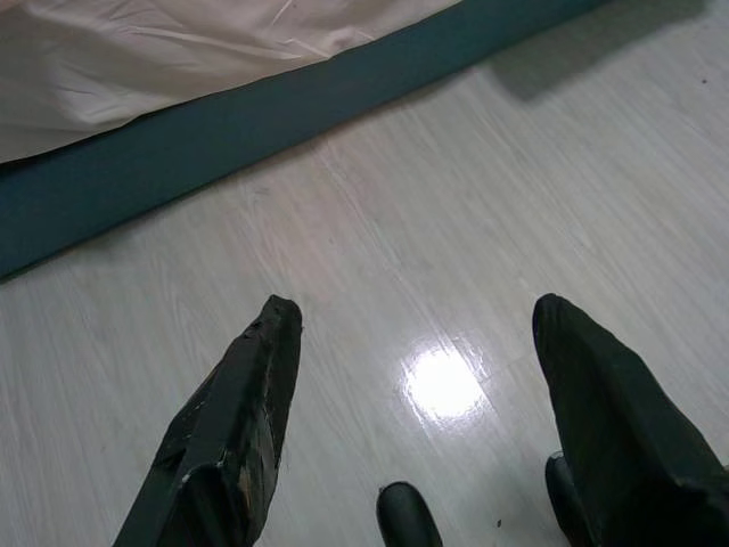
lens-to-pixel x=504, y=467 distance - 0.623 m
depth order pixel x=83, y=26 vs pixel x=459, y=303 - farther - Pixel x=459, y=303
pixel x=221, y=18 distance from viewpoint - 0.526 m
